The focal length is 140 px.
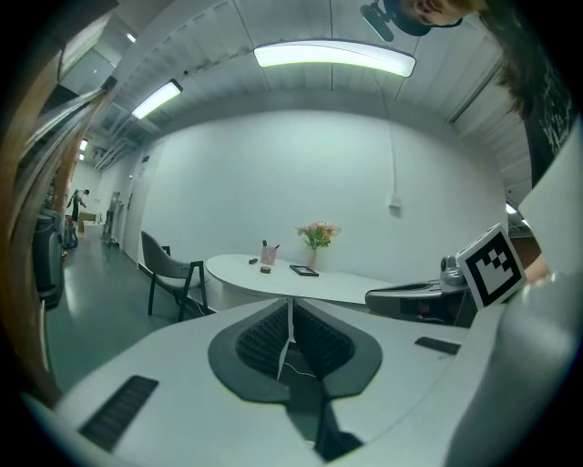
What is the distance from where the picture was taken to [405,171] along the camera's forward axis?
0.936 metres

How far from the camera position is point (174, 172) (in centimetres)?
148.4

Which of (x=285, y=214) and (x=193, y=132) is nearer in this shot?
(x=285, y=214)

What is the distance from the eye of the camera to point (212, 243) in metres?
1.223

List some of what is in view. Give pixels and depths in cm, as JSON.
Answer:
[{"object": "desk", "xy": [310, 285], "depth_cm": 57.0}]

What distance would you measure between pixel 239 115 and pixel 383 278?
2.275 metres

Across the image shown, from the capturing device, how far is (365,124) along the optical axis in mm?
1034

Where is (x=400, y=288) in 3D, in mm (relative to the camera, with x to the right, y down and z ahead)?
(149, 80, 152)

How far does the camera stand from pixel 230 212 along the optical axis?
3.973ft

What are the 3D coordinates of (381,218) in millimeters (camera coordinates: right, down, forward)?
(693, -94, 952)

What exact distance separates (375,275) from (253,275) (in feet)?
2.924

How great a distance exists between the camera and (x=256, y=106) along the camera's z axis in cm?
131.1

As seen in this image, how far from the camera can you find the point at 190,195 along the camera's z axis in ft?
4.440

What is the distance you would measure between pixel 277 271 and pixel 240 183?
926mm

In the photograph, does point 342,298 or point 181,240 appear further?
point 181,240

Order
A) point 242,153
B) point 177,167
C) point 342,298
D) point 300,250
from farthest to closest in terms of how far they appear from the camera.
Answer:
point 177,167 > point 242,153 > point 300,250 > point 342,298

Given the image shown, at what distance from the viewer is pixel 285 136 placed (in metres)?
1.173

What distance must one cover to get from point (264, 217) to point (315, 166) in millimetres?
606
